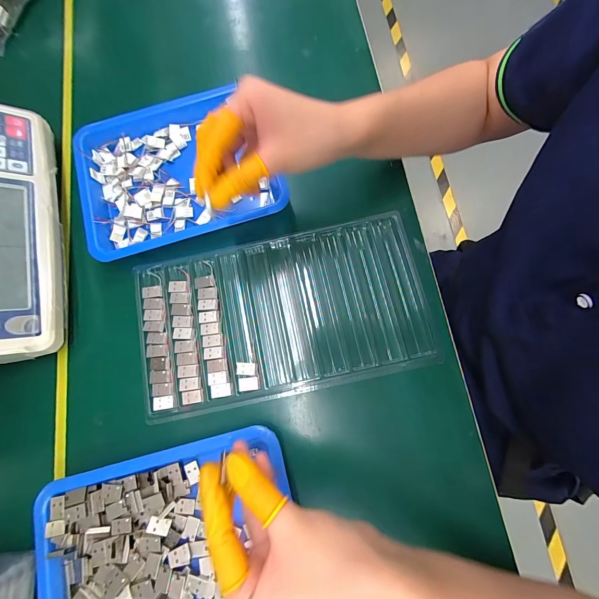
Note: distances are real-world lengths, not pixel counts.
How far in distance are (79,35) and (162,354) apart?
51.9cm

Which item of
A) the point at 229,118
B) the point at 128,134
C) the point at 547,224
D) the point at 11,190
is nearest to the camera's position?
the point at 229,118

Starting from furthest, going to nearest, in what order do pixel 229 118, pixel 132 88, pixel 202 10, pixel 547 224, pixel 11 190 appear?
pixel 132 88 → pixel 202 10 → pixel 11 190 → pixel 547 224 → pixel 229 118

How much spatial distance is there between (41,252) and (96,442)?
0.196m

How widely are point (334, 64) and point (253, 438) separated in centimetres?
45.3

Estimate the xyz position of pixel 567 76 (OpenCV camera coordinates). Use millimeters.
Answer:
(192, -159, 220)

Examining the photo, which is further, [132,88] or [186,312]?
[132,88]

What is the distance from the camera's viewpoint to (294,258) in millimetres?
335

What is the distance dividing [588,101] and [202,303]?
34.8 centimetres

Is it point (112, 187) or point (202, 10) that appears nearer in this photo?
point (112, 187)

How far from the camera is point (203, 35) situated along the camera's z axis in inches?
17.32

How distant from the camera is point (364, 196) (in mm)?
357

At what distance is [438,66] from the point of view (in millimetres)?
2017

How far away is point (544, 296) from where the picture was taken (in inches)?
9.43

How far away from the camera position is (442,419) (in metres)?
0.298

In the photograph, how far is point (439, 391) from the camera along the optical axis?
0.300 meters

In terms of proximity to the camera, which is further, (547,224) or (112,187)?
(112,187)

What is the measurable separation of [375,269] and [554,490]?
1.091ft

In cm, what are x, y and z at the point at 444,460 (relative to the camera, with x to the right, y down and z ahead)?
(13.7, 15.2, 29.1)

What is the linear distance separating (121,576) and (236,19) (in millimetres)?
636

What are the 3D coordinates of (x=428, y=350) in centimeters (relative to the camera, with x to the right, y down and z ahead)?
(12.5, 5.0, 30.0)

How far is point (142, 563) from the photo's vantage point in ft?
0.860

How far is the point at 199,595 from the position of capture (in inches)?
10.18
